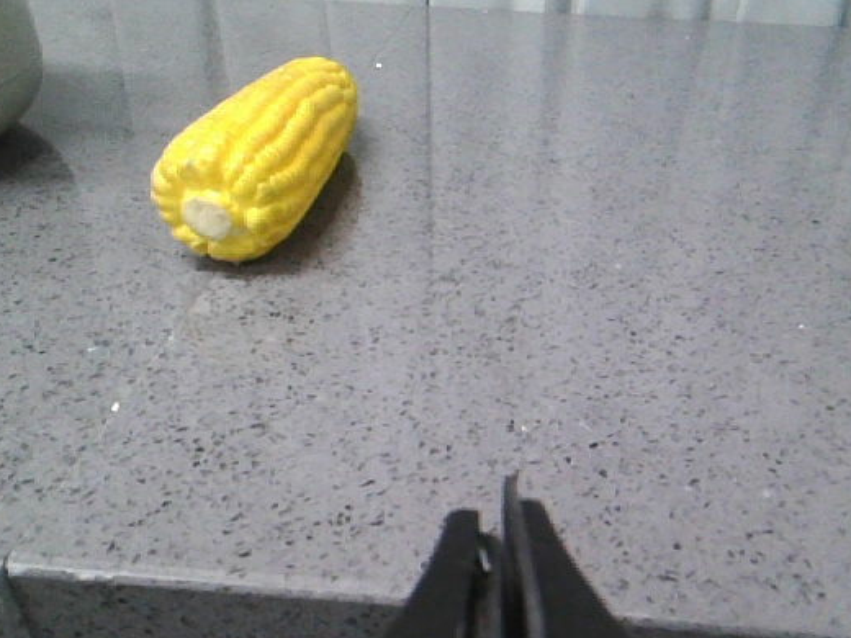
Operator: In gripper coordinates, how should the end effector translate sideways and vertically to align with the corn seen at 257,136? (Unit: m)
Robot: Left by 0.084 metres, up by 0.040 metres.
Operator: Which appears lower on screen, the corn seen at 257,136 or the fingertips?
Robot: The fingertips.
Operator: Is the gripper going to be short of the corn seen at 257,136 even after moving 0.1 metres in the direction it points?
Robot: Yes.
